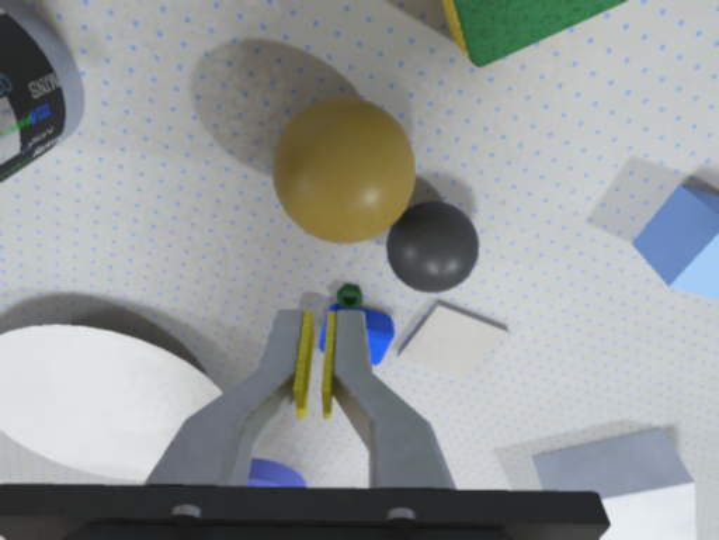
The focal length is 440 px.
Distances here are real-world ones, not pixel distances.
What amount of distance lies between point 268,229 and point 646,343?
0.239 metres

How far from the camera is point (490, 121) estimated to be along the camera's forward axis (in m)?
0.191

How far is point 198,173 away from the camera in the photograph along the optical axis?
0.207 m

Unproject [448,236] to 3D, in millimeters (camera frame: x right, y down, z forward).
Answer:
(37, -14, 184)

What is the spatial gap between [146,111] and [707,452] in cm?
44.8

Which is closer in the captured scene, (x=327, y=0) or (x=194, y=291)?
(x=327, y=0)

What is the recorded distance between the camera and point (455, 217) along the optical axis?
189 mm

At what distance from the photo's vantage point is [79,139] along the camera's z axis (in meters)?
0.198

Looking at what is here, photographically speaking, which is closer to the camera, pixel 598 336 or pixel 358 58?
pixel 358 58

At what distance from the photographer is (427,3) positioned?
0.165 meters

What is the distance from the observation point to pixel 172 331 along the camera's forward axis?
0.889 feet

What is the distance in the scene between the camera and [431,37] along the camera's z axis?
171 mm

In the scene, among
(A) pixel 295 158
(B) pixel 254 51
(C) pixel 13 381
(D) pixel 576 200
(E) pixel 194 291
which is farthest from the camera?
(C) pixel 13 381

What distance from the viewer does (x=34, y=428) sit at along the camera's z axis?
0.308 metres

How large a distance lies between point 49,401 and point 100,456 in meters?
0.059

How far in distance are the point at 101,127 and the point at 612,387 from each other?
33.6 cm

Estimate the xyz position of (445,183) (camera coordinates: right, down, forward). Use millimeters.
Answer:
(41, -41, 209)
